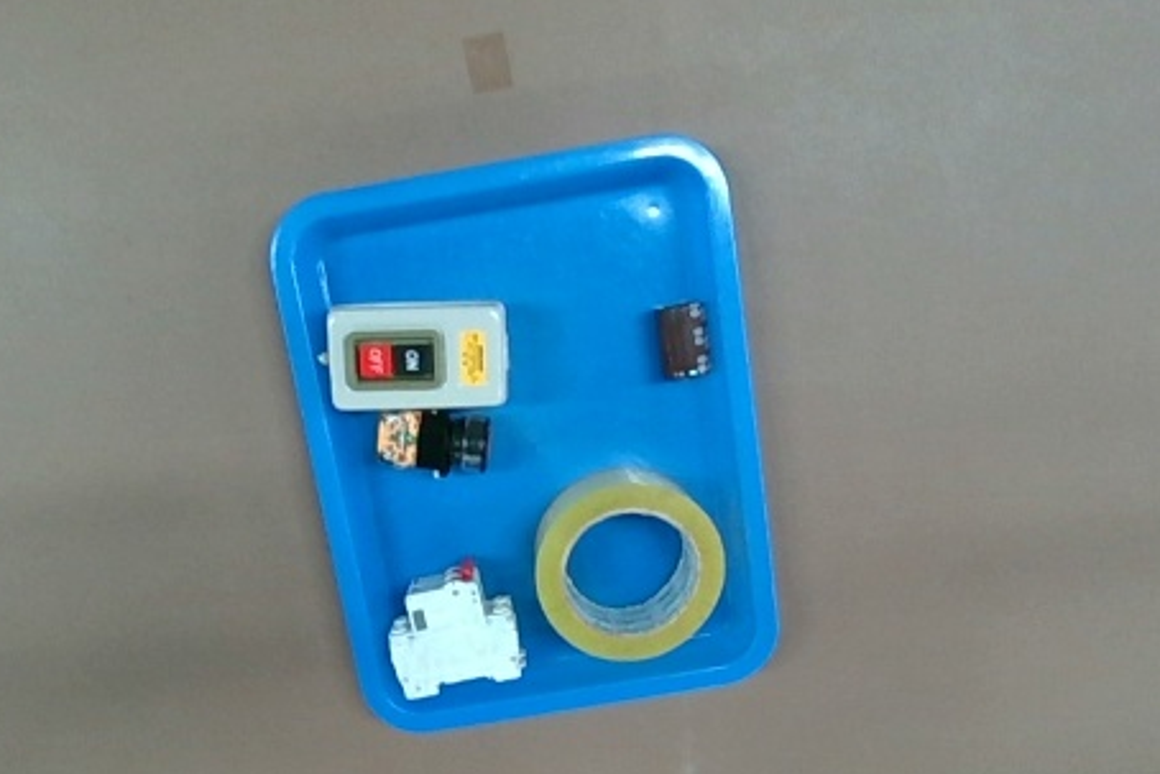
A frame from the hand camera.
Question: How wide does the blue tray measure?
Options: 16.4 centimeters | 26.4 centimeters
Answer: 26.4 centimeters

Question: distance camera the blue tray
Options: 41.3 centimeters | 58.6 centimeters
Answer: 58.6 centimeters

